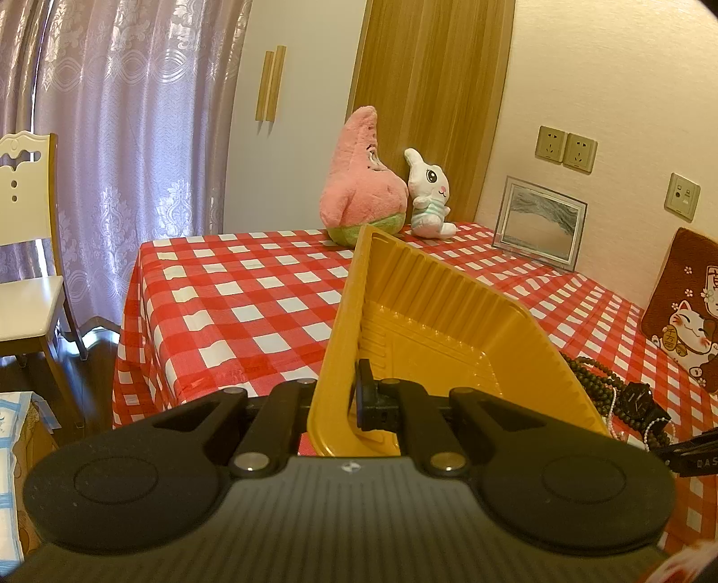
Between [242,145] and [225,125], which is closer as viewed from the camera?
[242,145]

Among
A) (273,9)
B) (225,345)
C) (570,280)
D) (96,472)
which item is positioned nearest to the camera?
(96,472)

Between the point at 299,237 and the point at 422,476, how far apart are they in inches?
21.37

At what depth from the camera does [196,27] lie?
33.99 inches

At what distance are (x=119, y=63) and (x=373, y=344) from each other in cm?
130.7

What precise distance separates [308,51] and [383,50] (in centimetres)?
22.3

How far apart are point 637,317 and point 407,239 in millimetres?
544

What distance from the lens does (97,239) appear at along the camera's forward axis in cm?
102.8

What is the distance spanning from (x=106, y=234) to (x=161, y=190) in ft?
0.94

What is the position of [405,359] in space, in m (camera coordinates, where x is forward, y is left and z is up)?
(0.274, -0.046, -0.064)

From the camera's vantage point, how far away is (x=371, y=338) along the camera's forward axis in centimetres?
27.9

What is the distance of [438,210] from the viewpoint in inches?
25.83

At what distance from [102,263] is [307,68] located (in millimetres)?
1082

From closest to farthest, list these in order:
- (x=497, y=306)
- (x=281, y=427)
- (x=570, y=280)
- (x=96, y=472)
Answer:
1. (x=96, y=472)
2. (x=281, y=427)
3. (x=497, y=306)
4. (x=570, y=280)

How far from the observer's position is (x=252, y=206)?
1.01 meters

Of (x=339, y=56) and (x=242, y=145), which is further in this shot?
(x=242, y=145)

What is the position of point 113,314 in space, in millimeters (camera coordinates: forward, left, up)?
(1192, 1037, -130)

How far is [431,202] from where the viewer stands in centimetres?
64.8

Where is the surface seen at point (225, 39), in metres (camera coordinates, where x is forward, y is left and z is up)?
(0.975, 0.488, 0.955)

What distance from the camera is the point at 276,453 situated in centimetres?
6.1

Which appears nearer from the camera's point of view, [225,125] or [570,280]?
[570,280]

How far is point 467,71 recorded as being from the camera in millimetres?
665

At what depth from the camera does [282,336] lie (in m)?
0.31
